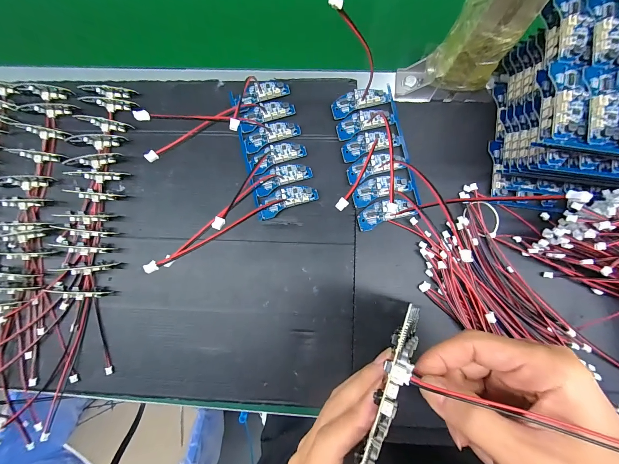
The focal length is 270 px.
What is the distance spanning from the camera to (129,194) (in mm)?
319

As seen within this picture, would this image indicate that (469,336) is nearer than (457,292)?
Yes

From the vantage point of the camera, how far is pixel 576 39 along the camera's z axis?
219 mm

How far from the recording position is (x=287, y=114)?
1.035 feet

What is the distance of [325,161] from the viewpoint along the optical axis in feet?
1.01

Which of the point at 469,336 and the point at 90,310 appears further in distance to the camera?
the point at 90,310

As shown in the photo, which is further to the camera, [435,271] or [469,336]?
[435,271]

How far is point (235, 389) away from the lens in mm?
283

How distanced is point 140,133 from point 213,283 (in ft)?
0.68

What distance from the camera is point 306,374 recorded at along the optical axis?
0.28 m

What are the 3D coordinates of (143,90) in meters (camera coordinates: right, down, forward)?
(-0.203, -0.173, 0.332)

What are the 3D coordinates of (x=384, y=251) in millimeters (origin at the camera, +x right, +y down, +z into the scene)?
(81, 21, 296)

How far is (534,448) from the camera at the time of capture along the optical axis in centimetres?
12.6

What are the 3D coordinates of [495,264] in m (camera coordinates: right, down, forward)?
(0.193, 0.033, 0.284)

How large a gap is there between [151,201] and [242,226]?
0.383 ft

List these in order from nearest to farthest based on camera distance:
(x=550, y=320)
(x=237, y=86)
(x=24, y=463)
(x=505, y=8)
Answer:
(x=505, y=8)
(x=550, y=320)
(x=237, y=86)
(x=24, y=463)

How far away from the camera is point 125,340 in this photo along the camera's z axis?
29.6cm

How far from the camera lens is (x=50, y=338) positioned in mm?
300

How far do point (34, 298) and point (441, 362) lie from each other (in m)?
0.41

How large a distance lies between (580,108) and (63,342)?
53.0cm

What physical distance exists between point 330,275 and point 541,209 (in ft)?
0.77

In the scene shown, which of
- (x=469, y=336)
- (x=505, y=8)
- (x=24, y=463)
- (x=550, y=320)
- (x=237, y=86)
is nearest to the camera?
(x=469, y=336)

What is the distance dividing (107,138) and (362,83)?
1.002ft
